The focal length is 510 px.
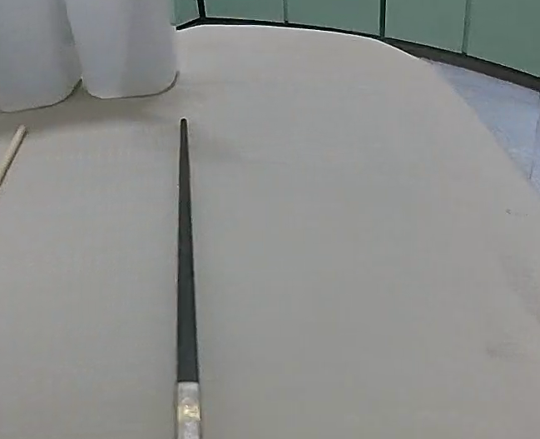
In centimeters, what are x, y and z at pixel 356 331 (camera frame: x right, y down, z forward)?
(2.9, 3.7, 16.7)

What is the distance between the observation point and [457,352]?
0.525 feet

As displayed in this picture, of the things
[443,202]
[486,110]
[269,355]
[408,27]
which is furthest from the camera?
[408,27]

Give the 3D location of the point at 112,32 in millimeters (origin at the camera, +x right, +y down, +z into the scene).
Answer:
(-99, -130, 318)

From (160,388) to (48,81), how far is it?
277 mm

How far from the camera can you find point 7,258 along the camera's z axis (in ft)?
0.662

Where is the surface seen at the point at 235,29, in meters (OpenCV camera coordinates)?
(-0.027, -0.186, 0.473)

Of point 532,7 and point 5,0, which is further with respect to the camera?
point 532,7

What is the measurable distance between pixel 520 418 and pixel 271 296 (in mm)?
96

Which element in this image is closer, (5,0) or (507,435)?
(507,435)

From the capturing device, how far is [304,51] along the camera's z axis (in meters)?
0.418

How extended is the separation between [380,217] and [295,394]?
0.329ft

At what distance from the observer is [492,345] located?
0.533 feet

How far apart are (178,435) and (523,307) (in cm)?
13.7

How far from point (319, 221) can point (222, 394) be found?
95 millimetres

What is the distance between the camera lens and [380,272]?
0.630ft

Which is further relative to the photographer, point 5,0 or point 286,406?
point 5,0

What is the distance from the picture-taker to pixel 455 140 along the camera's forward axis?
0.289 m

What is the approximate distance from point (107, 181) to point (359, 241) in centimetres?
12.8

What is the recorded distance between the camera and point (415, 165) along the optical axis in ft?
0.858

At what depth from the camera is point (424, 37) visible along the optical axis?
2.080m

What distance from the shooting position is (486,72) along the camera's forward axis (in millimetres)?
2017

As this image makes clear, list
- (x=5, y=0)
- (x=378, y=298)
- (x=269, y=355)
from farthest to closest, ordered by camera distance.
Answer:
(x=5, y=0) → (x=378, y=298) → (x=269, y=355)
